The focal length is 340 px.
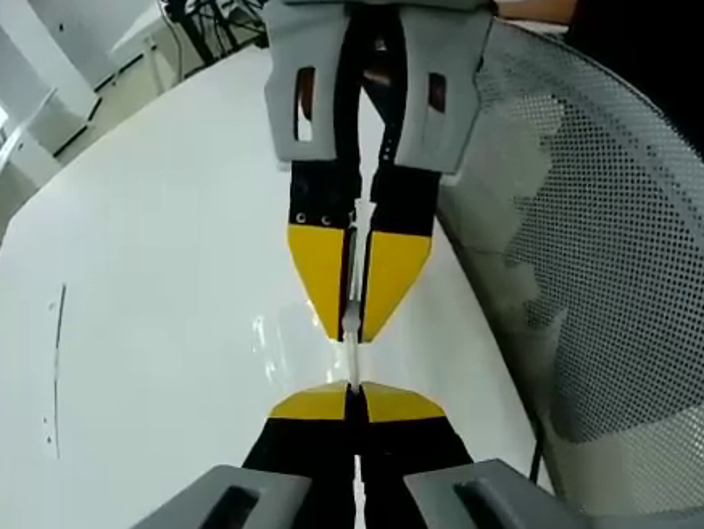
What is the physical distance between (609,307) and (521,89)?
6.81 inches

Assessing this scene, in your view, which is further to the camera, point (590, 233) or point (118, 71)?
point (118, 71)

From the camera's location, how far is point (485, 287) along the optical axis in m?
0.289

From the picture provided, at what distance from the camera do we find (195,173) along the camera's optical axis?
17.35 inches

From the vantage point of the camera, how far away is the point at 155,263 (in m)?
0.384

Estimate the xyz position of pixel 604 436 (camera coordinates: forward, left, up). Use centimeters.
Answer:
(17.9, -18.8, -13.7)

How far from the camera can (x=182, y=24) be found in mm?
638

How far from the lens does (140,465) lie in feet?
0.880

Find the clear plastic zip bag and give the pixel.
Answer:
(352, 362)

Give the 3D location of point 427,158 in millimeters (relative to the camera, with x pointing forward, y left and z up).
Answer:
(112, -26, 36)

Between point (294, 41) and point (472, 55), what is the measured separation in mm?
62

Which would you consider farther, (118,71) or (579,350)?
(118,71)

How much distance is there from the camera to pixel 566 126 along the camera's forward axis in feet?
0.617

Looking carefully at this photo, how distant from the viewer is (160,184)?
0.459m

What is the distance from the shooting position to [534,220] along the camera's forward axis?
0.243 m

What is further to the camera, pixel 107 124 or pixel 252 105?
pixel 107 124

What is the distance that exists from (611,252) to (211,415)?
352 mm

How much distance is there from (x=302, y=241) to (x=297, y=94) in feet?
0.182

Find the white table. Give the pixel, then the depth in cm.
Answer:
(149, 321), 34.7 cm
